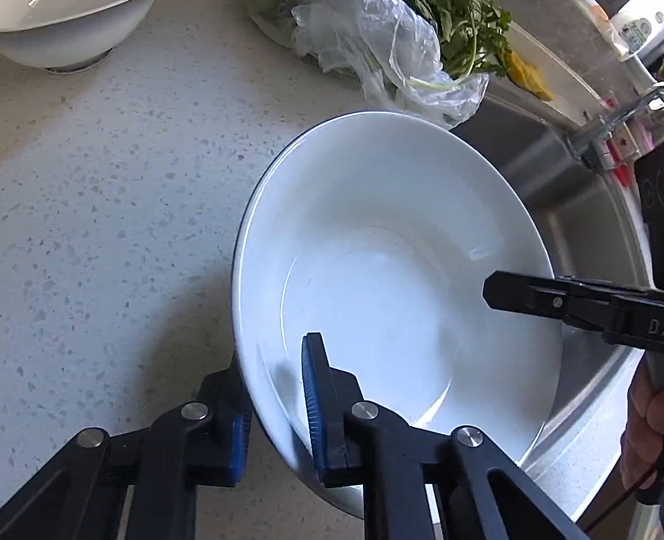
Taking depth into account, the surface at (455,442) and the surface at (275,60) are 0.233 m apart.
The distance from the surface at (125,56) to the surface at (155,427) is 0.208 m.
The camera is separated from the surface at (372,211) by 0.154 m.
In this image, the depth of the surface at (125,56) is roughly 0.151 m.
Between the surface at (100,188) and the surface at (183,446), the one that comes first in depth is the surface at (183,446).
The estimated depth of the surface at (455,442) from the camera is 0.068 m.
